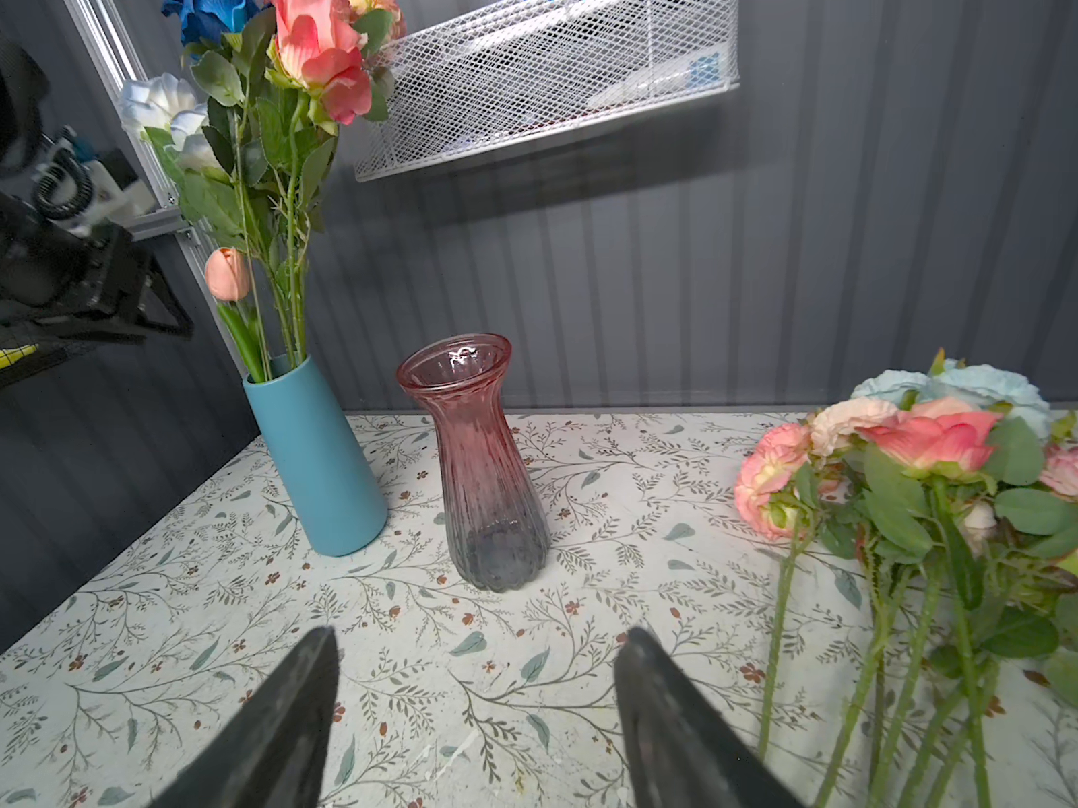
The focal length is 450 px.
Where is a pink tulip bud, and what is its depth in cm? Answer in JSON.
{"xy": [225, 267], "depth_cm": 39.9}
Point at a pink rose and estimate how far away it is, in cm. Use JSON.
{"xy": [319, 43], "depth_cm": 31.3}
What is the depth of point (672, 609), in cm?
38.3
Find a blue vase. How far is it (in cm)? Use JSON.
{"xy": [341, 509], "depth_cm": 49.9}
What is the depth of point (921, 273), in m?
0.486
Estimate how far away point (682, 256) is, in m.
0.560
